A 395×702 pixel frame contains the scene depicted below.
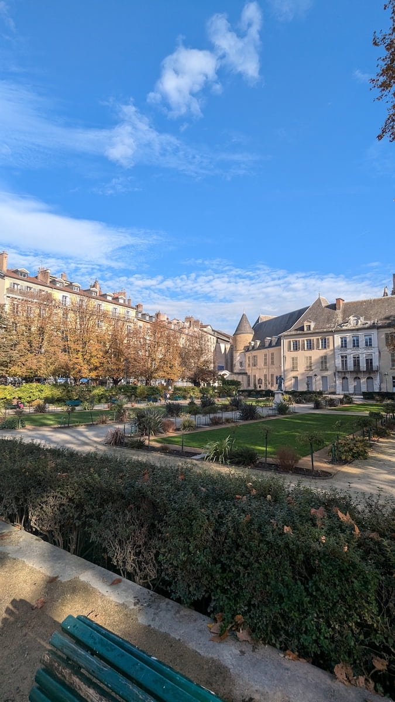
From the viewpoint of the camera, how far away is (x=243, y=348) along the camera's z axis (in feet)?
242

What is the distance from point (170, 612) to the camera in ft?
8.76

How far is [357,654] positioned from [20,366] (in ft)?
112

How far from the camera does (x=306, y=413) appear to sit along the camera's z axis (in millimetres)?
25703

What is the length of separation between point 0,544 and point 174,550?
2316mm

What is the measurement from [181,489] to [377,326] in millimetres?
51859

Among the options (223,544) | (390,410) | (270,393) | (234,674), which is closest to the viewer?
(234,674)

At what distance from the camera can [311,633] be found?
2291mm

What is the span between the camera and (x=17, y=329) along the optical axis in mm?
34094

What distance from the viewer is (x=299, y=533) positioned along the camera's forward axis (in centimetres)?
264

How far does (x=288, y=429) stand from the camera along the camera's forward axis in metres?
16.4

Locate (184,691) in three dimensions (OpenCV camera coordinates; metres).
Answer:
(-0.06, 1.52, 1.48)

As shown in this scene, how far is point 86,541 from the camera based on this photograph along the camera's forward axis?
458 centimetres

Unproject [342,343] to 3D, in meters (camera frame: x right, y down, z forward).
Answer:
(22.33, -1.22, 51.31)

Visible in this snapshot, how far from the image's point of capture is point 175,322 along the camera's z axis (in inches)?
3132

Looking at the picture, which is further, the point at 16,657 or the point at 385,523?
the point at 385,523

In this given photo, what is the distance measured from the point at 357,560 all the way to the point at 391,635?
49cm

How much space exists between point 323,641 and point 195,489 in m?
1.81

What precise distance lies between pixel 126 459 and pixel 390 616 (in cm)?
437

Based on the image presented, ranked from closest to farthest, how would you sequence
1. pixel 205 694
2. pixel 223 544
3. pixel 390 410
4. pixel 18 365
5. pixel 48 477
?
pixel 205 694 → pixel 223 544 → pixel 48 477 → pixel 390 410 → pixel 18 365

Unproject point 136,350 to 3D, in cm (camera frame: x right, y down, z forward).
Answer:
(-775, -11, 4231)

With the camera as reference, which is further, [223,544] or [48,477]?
[48,477]

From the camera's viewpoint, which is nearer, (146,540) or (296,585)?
(296,585)
